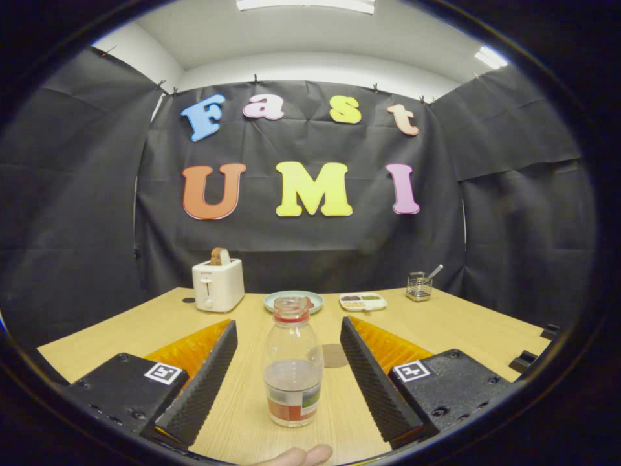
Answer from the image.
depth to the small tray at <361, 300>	68.4 cm
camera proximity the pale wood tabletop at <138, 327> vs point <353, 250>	the pale wood tabletop at <138, 327>
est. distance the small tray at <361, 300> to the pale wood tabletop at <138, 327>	71.3 cm
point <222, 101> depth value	90.0 cm
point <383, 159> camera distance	97.3 cm
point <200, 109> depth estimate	87.5 cm
